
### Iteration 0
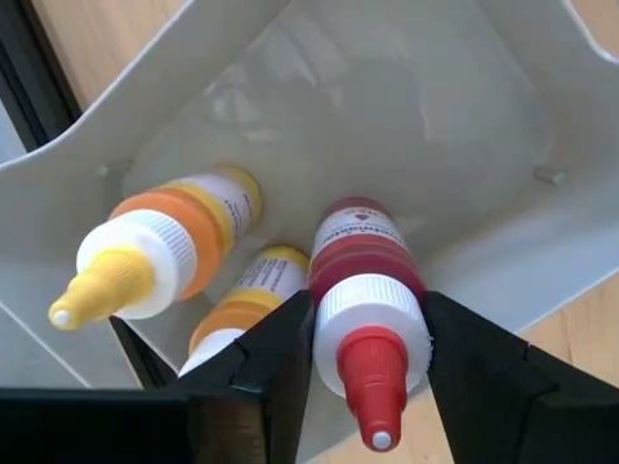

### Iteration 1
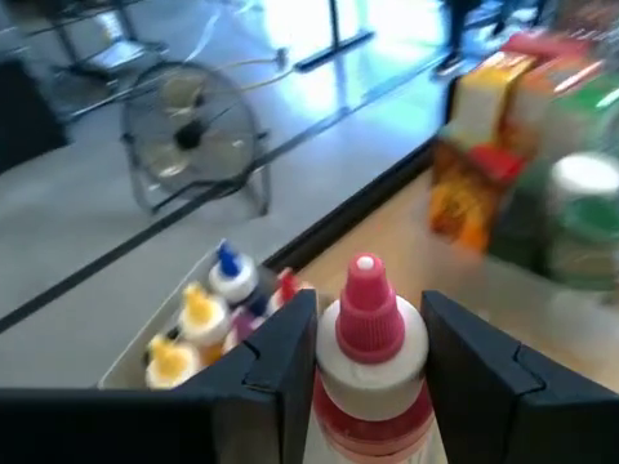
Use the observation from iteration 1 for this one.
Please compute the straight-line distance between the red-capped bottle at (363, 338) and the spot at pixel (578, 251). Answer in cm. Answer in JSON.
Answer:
{"estimate_cm": 23.0}
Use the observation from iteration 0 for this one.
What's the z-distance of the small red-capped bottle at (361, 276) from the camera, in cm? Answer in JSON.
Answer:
{"estimate_cm": 9.9}
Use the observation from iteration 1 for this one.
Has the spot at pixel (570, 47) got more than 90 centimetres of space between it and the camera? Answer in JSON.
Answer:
{"estimate": false}
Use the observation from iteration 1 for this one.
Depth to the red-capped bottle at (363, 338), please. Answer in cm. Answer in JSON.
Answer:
{"estimate_cm": 8.7}
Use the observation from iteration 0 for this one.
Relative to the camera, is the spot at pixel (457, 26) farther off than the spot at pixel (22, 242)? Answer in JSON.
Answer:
{"estimate": true}
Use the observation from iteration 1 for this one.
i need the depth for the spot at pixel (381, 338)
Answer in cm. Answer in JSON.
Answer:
{"estimate_cm": 8.7}
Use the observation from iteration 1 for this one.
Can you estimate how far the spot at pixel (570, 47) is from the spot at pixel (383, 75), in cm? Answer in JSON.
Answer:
{"estimate_cm": 236.6}
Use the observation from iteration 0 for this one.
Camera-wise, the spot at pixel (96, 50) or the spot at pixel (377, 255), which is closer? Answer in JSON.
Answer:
{"estimate": "spot at pixel (377, 255)"}
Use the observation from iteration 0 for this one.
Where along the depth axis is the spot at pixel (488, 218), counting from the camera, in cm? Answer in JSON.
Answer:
{"estimate_cm": 18.7}
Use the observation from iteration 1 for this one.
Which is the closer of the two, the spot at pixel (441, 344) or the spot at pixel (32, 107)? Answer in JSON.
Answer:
{"estimate": "spot at pixel (441, 344)"}
